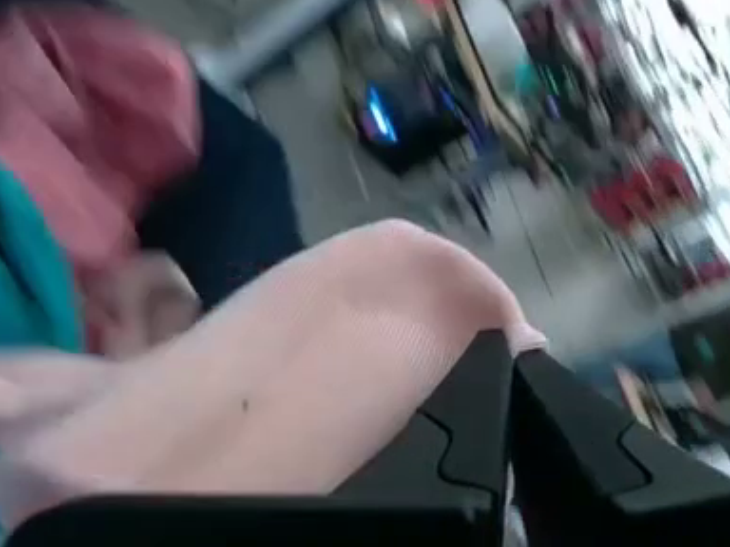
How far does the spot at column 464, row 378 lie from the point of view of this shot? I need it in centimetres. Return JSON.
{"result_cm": 8.3}
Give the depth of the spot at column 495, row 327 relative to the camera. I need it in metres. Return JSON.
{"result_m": 0.114}
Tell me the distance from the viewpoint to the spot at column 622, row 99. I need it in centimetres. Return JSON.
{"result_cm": 353.4}
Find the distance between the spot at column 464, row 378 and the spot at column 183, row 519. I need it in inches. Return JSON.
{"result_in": 2.1}
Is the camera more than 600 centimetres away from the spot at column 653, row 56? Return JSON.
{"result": false}
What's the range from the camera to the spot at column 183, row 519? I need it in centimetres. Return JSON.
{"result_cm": 3.5}
